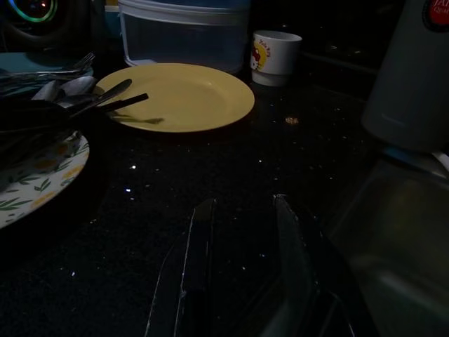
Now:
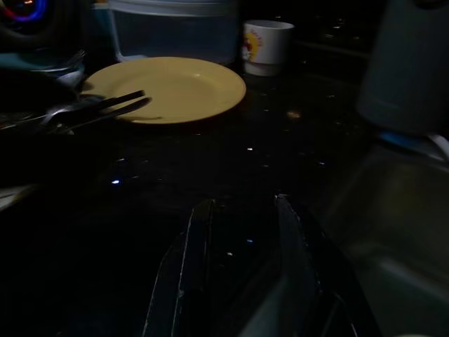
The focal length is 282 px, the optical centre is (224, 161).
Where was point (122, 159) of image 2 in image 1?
[133, 166]
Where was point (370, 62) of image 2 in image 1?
[377, 79]
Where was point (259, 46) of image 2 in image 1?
[267, 57]
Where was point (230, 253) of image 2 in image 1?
[243, 267]
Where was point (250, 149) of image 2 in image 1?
[260, 161]
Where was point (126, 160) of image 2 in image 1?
[137, 168]
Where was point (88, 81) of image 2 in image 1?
[97, 85]
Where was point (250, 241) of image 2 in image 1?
[263, 255]
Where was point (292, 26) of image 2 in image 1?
[300, 38]
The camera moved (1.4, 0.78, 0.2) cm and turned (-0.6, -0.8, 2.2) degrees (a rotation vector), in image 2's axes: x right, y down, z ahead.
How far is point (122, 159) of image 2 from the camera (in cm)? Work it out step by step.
Match in image 1: (133, 166)
Lens distortion: small
Without the rotation = (133, 166) rotated by (0.6, 0.8, -2.2) degrees = (138, 166)
Parallax in x = 138 - 122 = 16 px
Pixels from centre = 138 - 224 = -86 px
Depth = (focal length * move right - pixels from centre * move ahead) / parallax = (282 * 1.4 - (-86) * 0.2) / 16 = (394.8 - (-17.2)) / 16 = 412 / 16 = 25.8 cm
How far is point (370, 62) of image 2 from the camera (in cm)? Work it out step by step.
Match in image 1: (377, 79)
Lens distortion: small
Without the rotation = (377, 79) rotated by (0.6, 0.8, -2.2) degrees = (379, 69)
Parallax in x = 379 - 370 = 9 px, too small to triangulate
Estimated depth ≈ 35.8 cm
